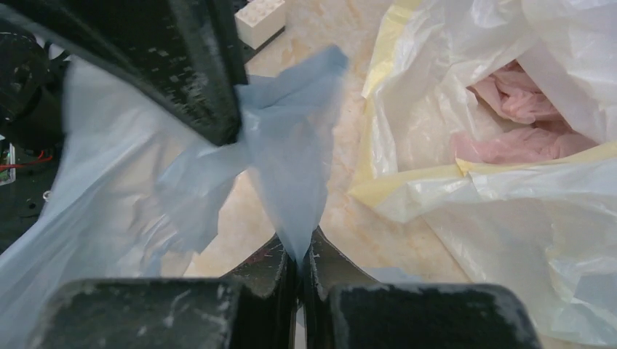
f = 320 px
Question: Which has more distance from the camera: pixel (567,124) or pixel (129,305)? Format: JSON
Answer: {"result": "pixel (567,124)"}

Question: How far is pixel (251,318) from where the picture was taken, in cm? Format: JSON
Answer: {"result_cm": 4.3}

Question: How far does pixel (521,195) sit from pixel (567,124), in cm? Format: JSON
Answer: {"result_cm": 25.9}

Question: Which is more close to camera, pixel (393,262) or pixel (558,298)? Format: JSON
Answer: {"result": "pixel (558,298)"}

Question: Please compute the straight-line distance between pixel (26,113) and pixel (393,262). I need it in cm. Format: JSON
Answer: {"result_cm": 39.3}

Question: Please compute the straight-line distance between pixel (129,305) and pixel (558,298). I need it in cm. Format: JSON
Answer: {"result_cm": 33.2}

